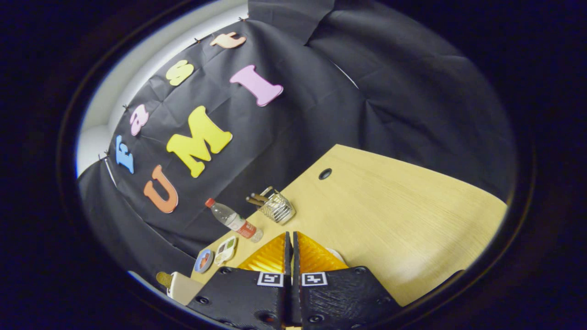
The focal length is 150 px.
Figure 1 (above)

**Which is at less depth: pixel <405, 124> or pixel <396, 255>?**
pixel <396, 255>

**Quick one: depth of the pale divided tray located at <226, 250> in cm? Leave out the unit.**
48.1

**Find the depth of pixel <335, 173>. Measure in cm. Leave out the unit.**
47.9

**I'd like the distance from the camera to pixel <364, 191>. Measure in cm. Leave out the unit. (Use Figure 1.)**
32.6

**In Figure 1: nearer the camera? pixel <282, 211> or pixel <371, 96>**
pixel <282, 211>

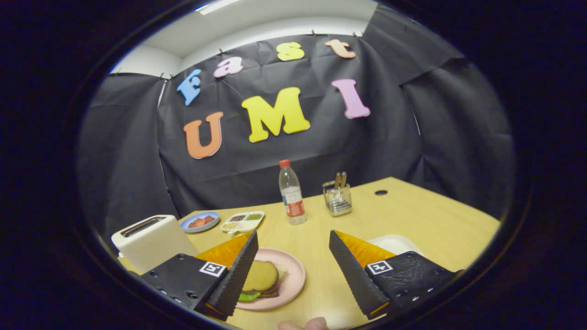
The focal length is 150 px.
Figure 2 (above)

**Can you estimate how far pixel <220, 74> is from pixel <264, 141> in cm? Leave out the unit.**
72.6

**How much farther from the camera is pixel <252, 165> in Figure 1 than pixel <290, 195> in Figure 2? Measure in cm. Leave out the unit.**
32.3

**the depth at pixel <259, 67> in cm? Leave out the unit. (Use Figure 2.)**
75.6

